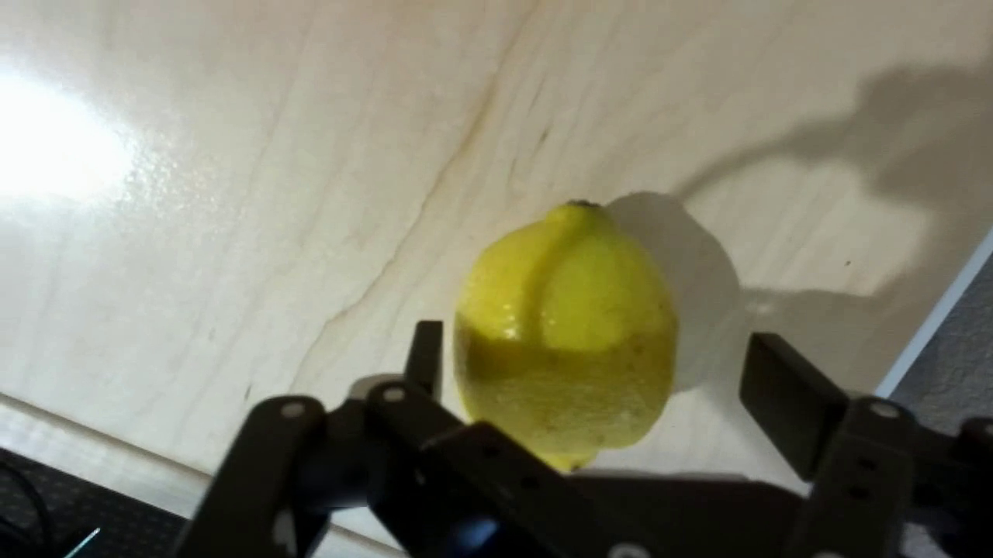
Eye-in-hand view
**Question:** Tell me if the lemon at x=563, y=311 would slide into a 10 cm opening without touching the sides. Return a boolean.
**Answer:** True

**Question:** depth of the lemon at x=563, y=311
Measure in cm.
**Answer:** 14.8 cm

